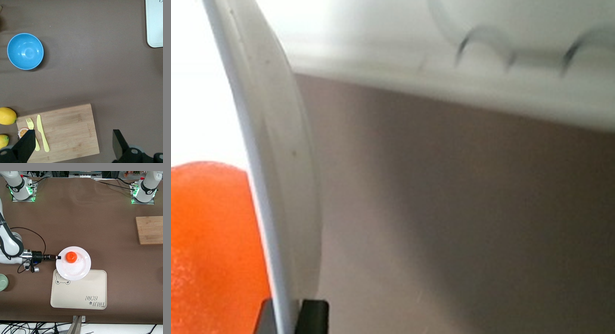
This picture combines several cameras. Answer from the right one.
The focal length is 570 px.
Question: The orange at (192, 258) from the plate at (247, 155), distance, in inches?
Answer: 2.4

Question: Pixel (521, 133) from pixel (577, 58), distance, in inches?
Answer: 1.8

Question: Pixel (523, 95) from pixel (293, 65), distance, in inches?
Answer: 8.8

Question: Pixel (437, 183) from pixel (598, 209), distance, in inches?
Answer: 3.8

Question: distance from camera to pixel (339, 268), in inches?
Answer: 17.3

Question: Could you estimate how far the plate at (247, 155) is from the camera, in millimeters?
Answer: 128

